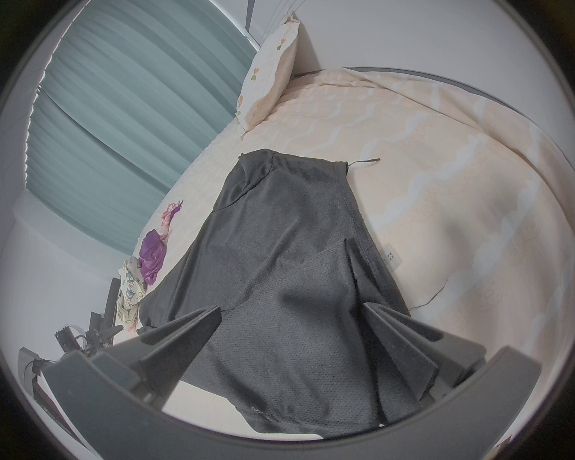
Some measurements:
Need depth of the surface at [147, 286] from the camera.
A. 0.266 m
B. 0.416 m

B. 0.416 m

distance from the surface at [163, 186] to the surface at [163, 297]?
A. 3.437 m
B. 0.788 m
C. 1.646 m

C. 1.646 m

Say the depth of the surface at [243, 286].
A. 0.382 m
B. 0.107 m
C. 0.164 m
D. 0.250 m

C. 0.164 m

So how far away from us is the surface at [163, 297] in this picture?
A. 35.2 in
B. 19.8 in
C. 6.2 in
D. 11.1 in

D. 11.1 in

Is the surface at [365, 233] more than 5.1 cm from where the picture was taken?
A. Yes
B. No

A. Yes

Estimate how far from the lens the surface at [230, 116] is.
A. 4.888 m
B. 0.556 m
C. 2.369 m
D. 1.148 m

D. 1.148 m

